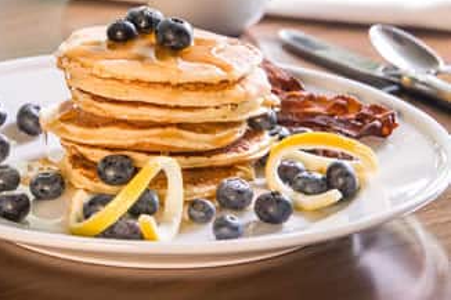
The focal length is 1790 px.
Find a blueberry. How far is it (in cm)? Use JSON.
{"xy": [123, 230], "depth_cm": 75.6}
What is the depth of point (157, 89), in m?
0.811
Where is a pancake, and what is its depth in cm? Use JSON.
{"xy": [186, 158], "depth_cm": 82.3}
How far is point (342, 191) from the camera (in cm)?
80.1
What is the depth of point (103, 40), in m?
0.847
